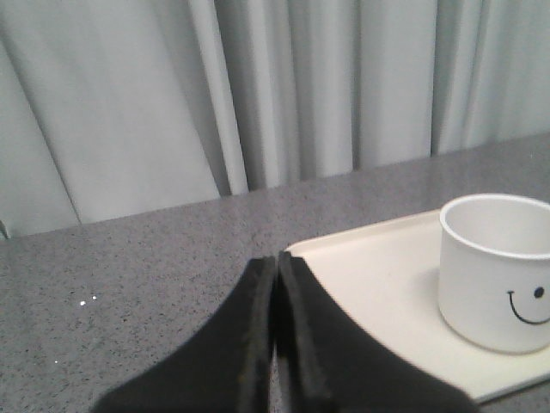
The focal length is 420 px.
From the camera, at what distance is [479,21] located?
62.8cm

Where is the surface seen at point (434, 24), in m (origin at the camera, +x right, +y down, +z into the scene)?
(0.226, -0.231, 0.604)

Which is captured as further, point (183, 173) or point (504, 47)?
point (504, 47)

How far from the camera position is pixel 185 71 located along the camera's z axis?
0.553 metres

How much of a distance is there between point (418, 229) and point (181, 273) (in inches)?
10.53

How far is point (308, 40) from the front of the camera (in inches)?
23.37

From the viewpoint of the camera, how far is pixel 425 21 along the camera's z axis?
0.598 metres

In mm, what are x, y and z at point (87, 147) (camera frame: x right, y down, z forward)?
(-243, -51, 547)

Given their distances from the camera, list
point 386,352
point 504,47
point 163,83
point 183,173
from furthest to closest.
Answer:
point 504,47 > point 183,173 > point 163,83 > point 386,352

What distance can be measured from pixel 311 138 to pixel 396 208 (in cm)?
18.5

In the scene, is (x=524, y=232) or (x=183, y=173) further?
(x=183, y=173)

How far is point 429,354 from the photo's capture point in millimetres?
321

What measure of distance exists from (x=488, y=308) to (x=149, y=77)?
0.437m

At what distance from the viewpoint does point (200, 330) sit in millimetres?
77

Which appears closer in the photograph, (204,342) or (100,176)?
(204,342)

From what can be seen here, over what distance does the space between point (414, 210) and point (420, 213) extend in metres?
0.040

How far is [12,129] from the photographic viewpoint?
50.1 cm

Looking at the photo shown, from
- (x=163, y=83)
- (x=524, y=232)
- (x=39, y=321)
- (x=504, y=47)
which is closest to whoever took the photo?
(x=524, y=232)

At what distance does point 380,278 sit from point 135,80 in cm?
36.6

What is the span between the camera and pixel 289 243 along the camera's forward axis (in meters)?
0.482

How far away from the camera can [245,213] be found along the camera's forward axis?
55.8 centimetres

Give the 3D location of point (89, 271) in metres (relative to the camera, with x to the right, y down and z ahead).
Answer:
(-0.205, 0.093, 0.468)

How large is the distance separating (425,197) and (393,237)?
11.7 cm
